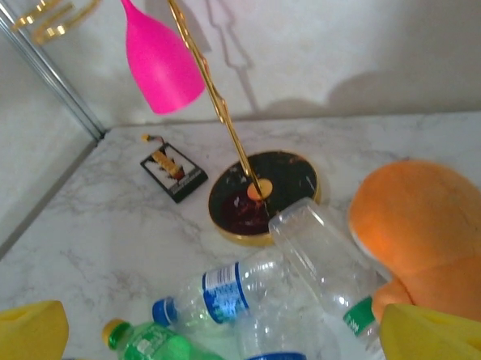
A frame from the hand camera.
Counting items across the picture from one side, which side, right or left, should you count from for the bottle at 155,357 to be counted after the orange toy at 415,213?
right
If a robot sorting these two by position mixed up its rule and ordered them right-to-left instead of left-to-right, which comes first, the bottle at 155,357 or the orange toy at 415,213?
the orange toy
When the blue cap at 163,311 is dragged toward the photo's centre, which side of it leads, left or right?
right
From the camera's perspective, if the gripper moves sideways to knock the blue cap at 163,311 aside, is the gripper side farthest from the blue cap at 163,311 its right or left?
right
